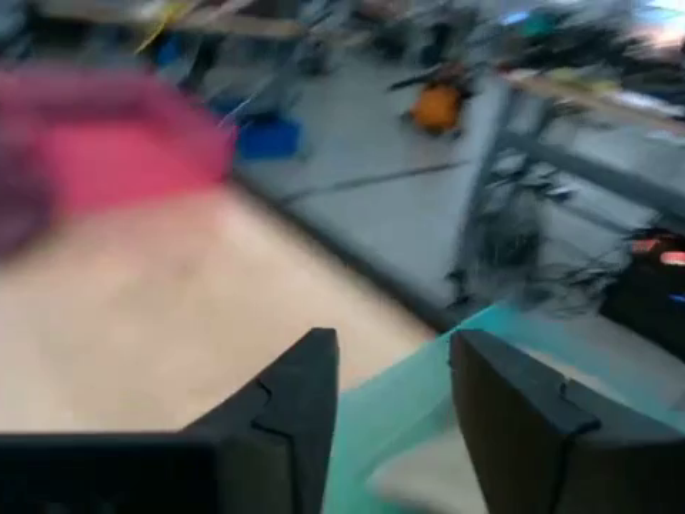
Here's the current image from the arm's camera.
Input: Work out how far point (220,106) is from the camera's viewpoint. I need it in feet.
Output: 10 ft
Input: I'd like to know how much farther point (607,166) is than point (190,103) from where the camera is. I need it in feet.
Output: 5 ft
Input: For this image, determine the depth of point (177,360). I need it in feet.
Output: 1 ft
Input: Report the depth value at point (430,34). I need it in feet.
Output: 15 ft
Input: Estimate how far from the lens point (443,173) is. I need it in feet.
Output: 11 ft
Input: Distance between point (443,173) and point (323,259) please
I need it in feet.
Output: 10 ft
